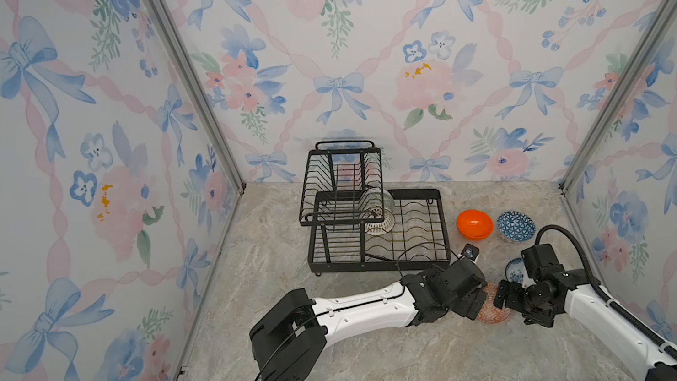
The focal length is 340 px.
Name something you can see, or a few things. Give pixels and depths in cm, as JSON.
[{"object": "green geometric pattern bowl", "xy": [386, 199], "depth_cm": 109.6}, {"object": "blue triangle pattern bowl", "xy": [513, 226], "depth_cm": 109.3}, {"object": "orange plastic bowl", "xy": [472, 225], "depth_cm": 108.0}]
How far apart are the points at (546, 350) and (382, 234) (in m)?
0.55
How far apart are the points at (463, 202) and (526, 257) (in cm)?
47.4
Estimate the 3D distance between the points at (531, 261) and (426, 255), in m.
0.36
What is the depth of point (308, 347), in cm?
43.8
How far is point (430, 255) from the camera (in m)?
1.03
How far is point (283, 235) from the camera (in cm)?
108.9
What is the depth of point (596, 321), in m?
0.54
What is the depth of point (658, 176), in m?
0.85
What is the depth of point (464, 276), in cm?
60.6
